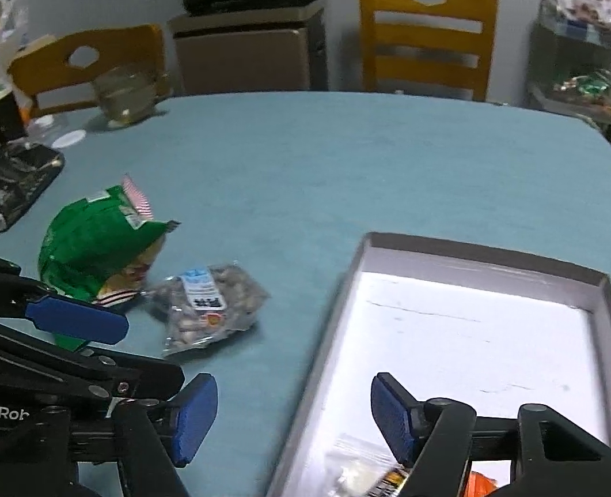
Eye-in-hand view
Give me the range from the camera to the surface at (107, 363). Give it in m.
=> Roughly 0.143 metres.
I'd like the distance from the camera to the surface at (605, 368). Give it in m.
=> Roughly 0.225 metres.
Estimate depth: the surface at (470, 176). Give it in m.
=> Roughly 0.432 metres.
